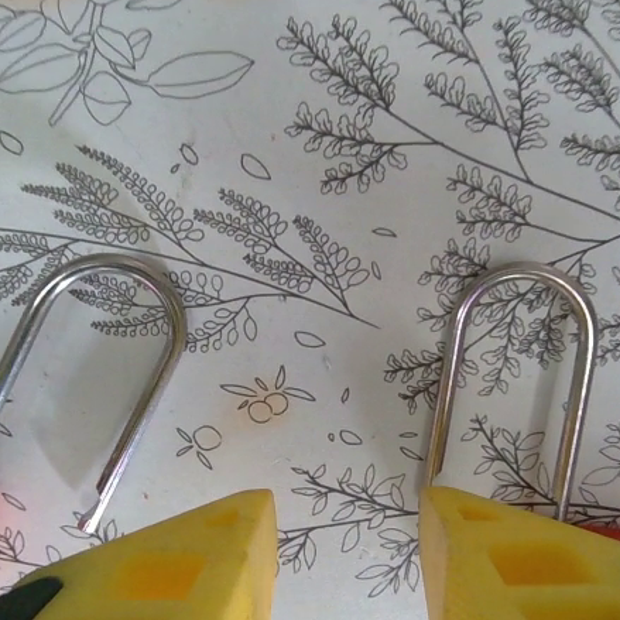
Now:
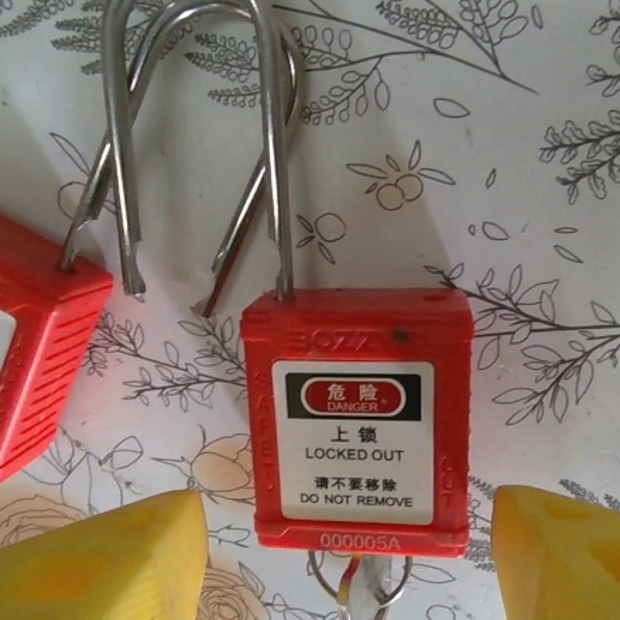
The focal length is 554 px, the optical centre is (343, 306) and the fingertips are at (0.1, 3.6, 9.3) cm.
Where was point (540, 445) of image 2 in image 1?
[398, 612]
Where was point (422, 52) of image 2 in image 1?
[284, 295]
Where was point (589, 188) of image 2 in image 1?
[425, 401]
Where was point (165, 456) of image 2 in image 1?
out of view
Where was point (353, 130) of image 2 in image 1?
[226, 357]
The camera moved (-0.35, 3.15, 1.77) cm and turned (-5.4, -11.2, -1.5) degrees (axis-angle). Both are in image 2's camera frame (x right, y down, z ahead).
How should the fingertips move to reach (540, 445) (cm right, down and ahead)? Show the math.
In image 1: (398, 612)
Lens distortion: small
With the camera's turn undone = (398, 612) rotated by (5.4, 11.2, 1.5) degrees = (498, 559)
Shift in y = 559 − 445 = 114 px
Pixels from centre = 559 − 306 = 253 px
Depth = (focal length × move down − pixels from centre × move ahead) ÷ shift = (554 × 3.15 − 253 × 1.77) ÷ 114 = (1745.1 − 447.81) ÷ 114 = 1297.29 ÷ 114 = 11.4 cm
Right of the camera = (x − centre x) × depth ÷ focal length = (540 − 343) × 11.4 ÷ 554 = 4.1 cm
Down from the camera = (y − centre y) × depth ÷ focal length = (445 − 306) × 11.4 ÷ 554 = 2.9 cm
Offset = (right, down, depth) − fingertips = (4.1, 2.9, 11.4) − (0.1, 3.6, 9.3) = (4.0, -0.7, 2.1) cm
Between the fingers? no
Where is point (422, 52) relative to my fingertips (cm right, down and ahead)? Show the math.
In image 1: (284, 295)
Lens distortion: small
With the camera's turn undone = (284, 295) rotated by (5.4, 11.2, 1.5) degrees = (394, 242)
Shift in y = 242 − 52 = 190 px
Pixels from centre = 242 − 306 = -64 px
Depth = (focal length × move down − pixels from centre × move ahead) ÷ shift = (554 × 3.15 − (-64) × 1.77) ÷ 190 = (1745.1 − (-113.28)) ÷ 190 = 1858.38 ÷ 190 = 9.8 cm
Right of the camera = (x − centre x) × depth ÷ focal length = (422 − 343) × 9.8 ÷ 554 = 1.4 cm
Down from the camera = (y − centre y) × depth ÷ focal length = (52 − 306) × 9.8 ÷ 554 = -4.5 cm
Offset = (right, down, depth) − fingertips = (1.4, -4.5, 9.8) − (0.1, 3.6, 9.3) = (1.3, -8.1, 0.5) cm
Between the fingers? no
